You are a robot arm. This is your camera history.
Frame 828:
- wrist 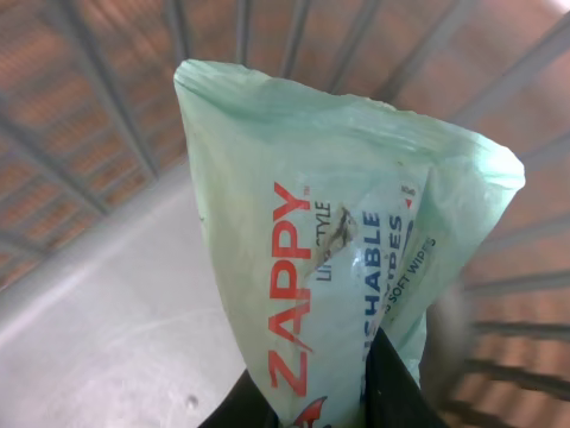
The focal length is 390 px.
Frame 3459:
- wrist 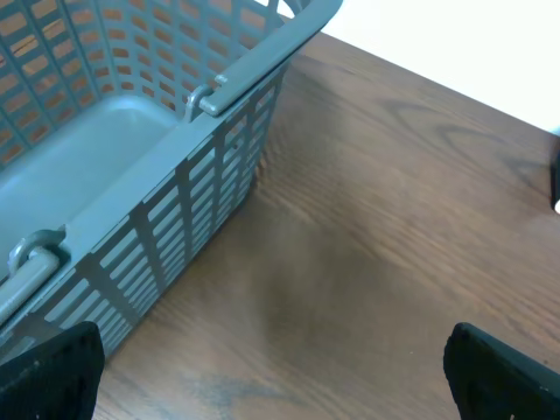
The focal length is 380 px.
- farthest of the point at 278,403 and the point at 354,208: The point at 354,208
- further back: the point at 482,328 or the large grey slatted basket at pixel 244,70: The point at 482,328
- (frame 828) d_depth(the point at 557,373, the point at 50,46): 7 cm
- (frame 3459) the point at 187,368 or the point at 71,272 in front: The point at 71,272
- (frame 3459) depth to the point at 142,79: 46 cm
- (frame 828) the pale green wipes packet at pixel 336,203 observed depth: 7 cm
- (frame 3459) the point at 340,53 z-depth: 64 cm
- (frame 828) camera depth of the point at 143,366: 24 cm
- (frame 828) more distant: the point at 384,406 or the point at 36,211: The point at 36,211
